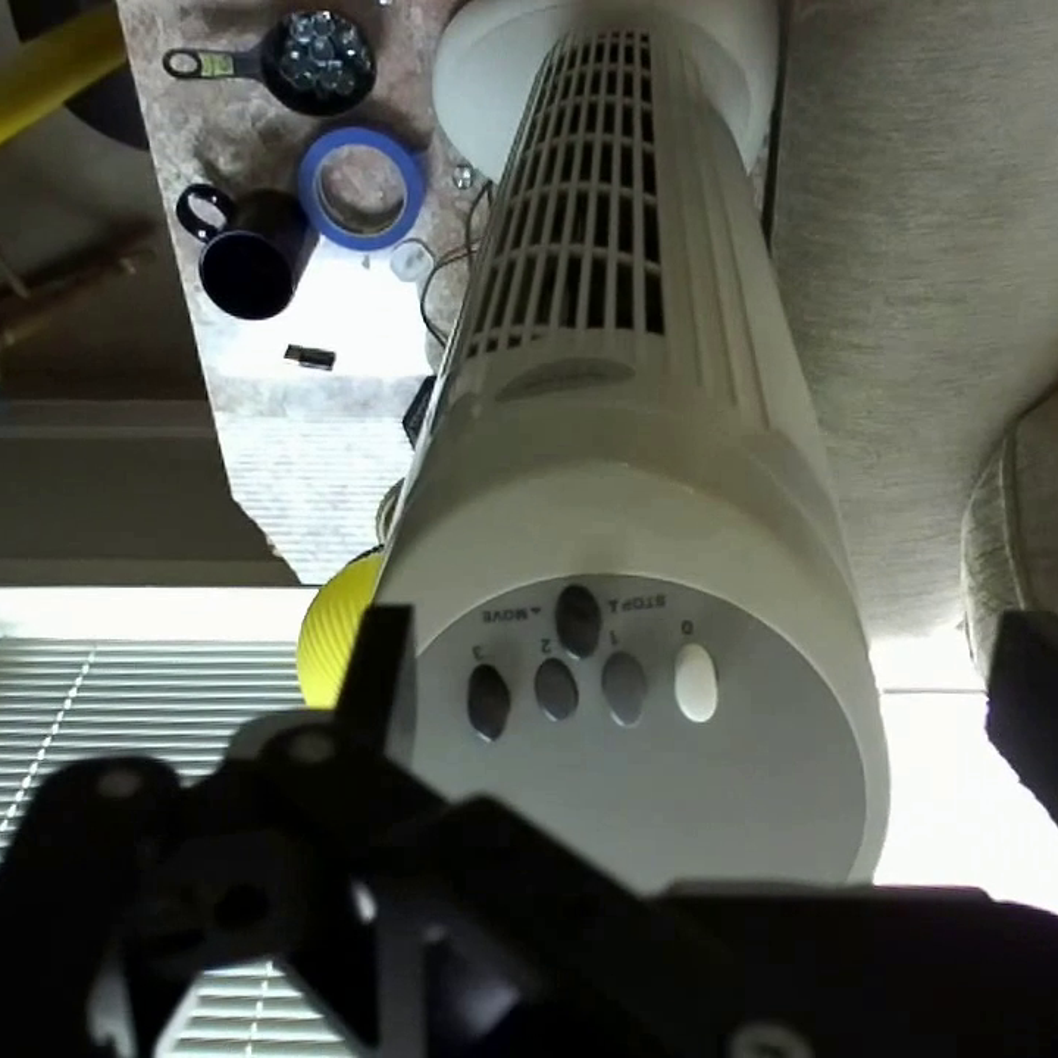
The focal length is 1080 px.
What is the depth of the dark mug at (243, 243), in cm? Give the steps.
True size ≈ 10.7 cm
Opposite edges: (238, 315), (248, 194)
Size in the image = √((248 − 238)² + (315 − 194)²) = 121 px
Depth = focal length × true size ÷ size in the image = 1080 × 10.7 ÷ 121 = 95.5 cm
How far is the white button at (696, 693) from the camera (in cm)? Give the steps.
True size ≈ 1.9 cm
Opposite edges: (696, 644), (696, 722)
Size in the image = 722 − 644 = 78 px
Depth = focal length × true size ÷ size in the image = 1080 × 1.9 ÷ 78 = 26.3 cm
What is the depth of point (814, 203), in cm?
83.2
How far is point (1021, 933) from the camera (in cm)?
9.1
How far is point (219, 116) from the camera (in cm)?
90.4
